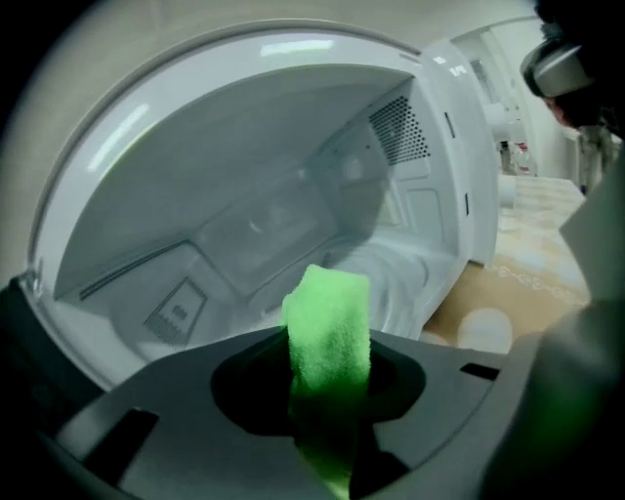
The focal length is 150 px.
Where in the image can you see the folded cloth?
[327, 328]

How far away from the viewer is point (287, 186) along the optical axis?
0.946 feet

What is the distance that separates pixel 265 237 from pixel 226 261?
9.3 cm

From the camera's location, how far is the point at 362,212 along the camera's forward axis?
229 mm

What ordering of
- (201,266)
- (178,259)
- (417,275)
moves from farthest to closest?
(201,266)
(178,259)
(417,275)

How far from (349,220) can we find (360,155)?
13.4 cm

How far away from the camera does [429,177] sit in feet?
0.349

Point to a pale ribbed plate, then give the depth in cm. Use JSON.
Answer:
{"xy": [404, 271], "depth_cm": 15.7}

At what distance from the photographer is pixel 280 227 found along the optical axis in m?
0.302

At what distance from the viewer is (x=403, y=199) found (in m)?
0.149

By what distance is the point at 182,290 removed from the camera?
0.562 ft

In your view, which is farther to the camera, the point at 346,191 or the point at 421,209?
the point at 346,191

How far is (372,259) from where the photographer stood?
0.205 meters

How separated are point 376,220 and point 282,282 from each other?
0.657 ft

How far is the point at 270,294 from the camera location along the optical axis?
0.861 ft

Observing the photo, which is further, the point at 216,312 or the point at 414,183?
the point at 216,312

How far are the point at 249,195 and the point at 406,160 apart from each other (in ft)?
0.853

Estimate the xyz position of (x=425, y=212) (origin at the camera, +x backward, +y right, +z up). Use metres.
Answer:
(-0.134, 0.119, 0.041)

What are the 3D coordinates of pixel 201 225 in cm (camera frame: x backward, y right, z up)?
(-23.4, -21.0, 4.7)
